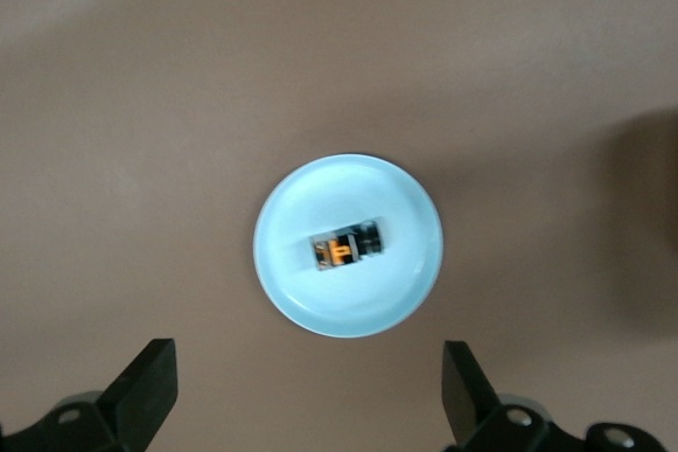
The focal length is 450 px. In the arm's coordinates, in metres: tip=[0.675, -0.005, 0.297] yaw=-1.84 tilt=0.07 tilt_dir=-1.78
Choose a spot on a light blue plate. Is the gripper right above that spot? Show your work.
Light blue plate: pixel (360, 299)
Going straight down, the gripper lands at: (307, 232)
Offset right in the picture ≈ 0.052 m
Offset up in the picture ≈ -0.073 m
Picture right, in the arm's axes = (cos(yaw), sin(yaw)) = (cos(-1.84), sin(-1.84)) = (-0.266, -0.964)
Picture up, in the arm's axes = (-sin(yaw), cos(yaw)) = (0.964, -0.266)
Move = offset right * picture right + offset up * picture up = 0.052 * (-0.266, -0.964) + (-0.073) * (0.964, -0.266) = (-0.084, -0.031) m
Target = tip + move = (0.675, -0.005) + (-0.084, -0.031) = (0.591, -0.036) m
Distance to move = sqrt((-0.084)^2 + (-0.031)^2) = 0.090 m
Lined up (within 0.02 m)? 0.090 >= 0.02, so no
